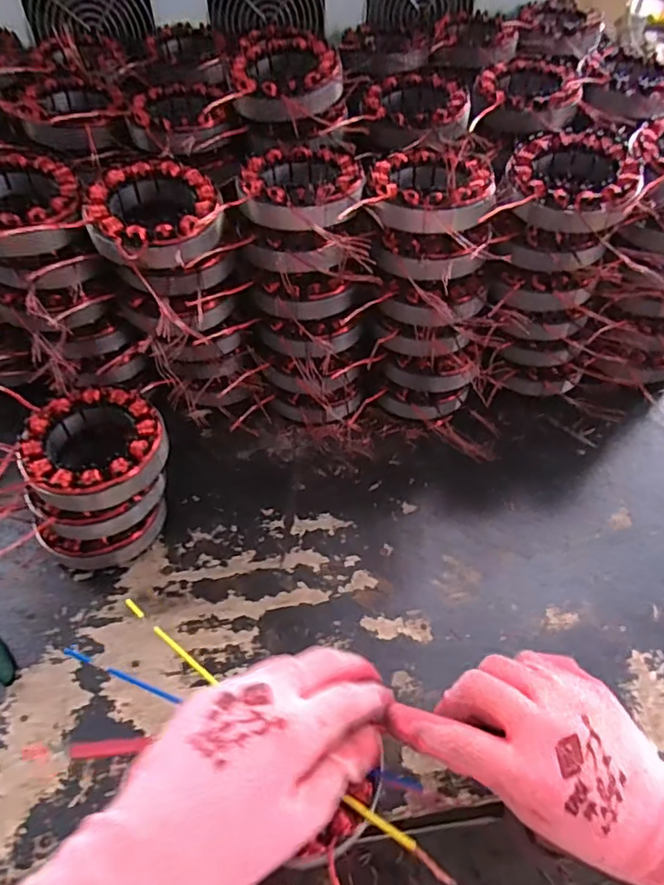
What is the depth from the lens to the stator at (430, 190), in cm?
39.9
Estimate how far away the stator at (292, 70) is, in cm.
44.8
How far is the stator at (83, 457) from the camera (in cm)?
37.8
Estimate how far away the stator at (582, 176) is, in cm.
40.1
